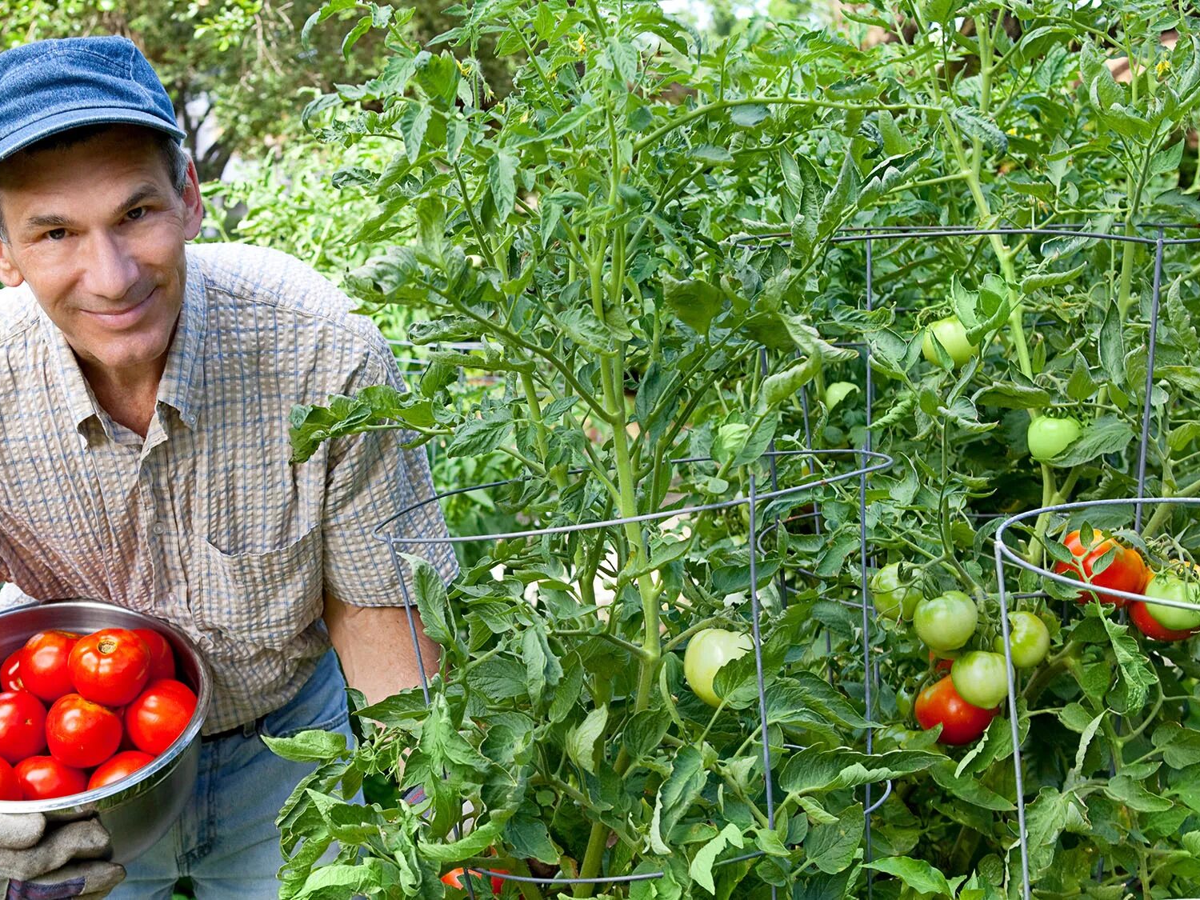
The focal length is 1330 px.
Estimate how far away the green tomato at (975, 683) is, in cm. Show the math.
Edges: (981, 650), (981, 708)
Physical span ≈ 4.2 cm
Span in pixels = 708 - 650 = 58 px
Distance = focal length * physical span / span in pixels = 1330 * 4.2 / 58 = 96.3 cm
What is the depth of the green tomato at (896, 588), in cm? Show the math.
Edges: (896, 562), (896, 619)
Physical span ≈ 4.2 cm
Span in pixels = 619 - 562 = 57 px
Distance = focal length * physical span / span in pixels = 1330 * 4.2 / 57 = 98.0 cm
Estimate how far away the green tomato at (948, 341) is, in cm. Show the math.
Edges: (921, 349), (977, 349)
Physical span ≈ 4.2 cm
Span in pixels = 977 - 921 = 56 px
Distance = focal length * physical span / span in pixels = 1330 * 4.2 / 56 = 99.8 cm
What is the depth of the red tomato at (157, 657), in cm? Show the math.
Edges: (148, 628), (166, 678)
Physical span ≈ 5.8 cm
Span in pixels = sqrt((166 - 148)^2 + (678 - 628)^2) = 53 px
Distance = focal length * physical span / span in pixels = 1330 * 5.8 / 53 = 145.5 cm
